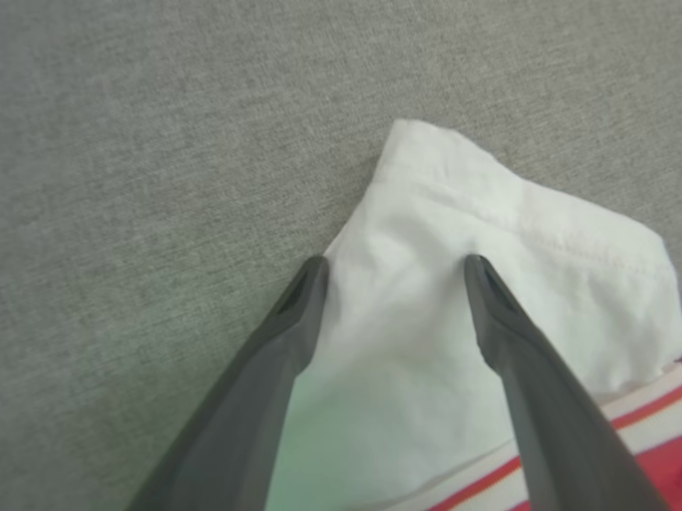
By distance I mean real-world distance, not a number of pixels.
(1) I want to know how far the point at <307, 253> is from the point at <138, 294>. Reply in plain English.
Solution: The distance is about 4.6 cm.
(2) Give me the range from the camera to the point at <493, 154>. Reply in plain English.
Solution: Looks like 10.6 cm.
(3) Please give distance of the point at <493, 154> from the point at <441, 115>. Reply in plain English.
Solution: approx 2.1 cm
